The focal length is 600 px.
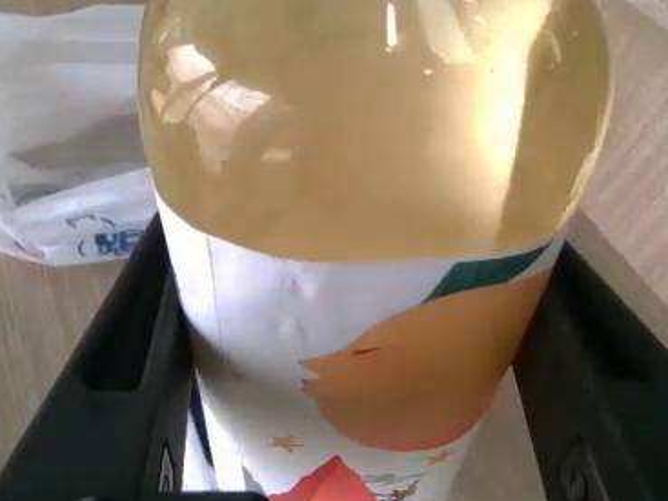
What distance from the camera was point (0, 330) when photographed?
13.48 inches

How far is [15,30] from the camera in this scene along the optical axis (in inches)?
15.47

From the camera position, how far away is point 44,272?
0.370 metres

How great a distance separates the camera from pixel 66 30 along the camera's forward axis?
409 mm

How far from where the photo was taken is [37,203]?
34.8cm

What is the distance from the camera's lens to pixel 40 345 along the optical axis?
13.48 inches

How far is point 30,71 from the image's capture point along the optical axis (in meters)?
0.409

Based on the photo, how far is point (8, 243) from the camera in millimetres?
364
